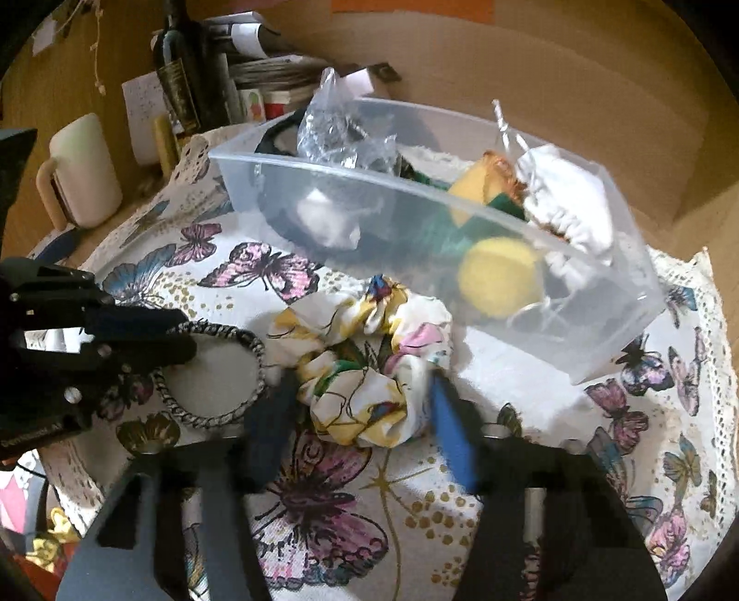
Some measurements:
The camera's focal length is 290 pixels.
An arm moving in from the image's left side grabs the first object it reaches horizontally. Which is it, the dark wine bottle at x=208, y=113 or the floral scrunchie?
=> the dark wine bottle
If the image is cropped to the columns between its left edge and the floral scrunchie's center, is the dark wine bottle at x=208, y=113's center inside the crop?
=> yes
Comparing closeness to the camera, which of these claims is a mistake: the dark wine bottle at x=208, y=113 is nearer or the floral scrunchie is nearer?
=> the dark wine bottle is nearer
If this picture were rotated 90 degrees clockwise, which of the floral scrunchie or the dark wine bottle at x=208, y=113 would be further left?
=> the floral scrunchie
